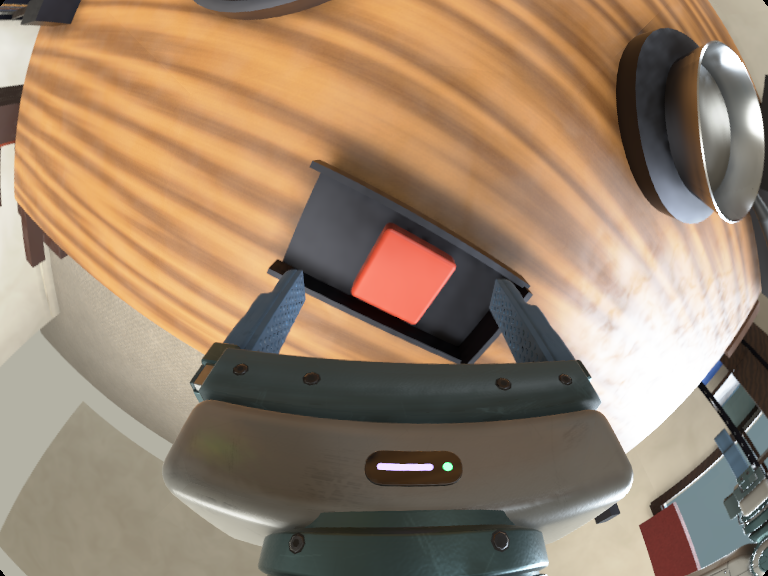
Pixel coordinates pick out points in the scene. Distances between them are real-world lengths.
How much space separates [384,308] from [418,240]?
0.194 ft

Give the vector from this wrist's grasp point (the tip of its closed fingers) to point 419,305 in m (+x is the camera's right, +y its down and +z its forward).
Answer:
(0.019, 0.013, 0.058)

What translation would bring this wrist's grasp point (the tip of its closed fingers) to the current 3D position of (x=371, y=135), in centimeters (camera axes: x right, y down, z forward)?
(-1.8, -11.7, 3.4)

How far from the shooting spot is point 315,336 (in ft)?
0.942

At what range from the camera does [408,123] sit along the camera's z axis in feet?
0.631

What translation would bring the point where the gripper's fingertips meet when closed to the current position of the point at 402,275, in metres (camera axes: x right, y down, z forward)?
(0.005, -0.010, 0.047)

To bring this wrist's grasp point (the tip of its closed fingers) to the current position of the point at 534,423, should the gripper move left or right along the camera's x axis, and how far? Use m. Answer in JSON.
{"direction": "right", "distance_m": 0.027}

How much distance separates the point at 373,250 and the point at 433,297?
0.058 m

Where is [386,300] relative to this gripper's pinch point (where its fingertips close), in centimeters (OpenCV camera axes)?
(-0.7, 0.9, 5.7)

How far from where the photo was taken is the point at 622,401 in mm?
336

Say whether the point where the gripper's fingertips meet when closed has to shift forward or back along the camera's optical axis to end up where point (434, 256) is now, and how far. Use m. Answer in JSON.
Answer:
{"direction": "forward", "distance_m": 0.039}

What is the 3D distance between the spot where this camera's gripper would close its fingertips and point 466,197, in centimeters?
10.7

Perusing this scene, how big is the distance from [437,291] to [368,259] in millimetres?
57

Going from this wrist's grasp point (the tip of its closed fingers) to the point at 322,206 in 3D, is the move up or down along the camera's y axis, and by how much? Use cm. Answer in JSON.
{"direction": "up", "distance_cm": 6.3}

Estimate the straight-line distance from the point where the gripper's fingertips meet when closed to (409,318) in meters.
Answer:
0.069

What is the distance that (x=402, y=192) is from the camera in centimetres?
21.8

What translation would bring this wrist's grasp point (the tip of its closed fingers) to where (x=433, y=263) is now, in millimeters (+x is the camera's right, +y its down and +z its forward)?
(27, -19, 41)

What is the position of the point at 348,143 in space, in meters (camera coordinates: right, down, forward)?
(-0.027, -0.112, 0.201)

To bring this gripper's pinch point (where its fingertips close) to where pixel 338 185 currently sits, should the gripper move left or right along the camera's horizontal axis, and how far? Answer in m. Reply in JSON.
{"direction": "left", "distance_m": 0.043}

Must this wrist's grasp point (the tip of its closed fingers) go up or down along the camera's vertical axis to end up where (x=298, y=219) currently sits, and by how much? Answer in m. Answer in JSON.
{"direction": "up", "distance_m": 0.059}
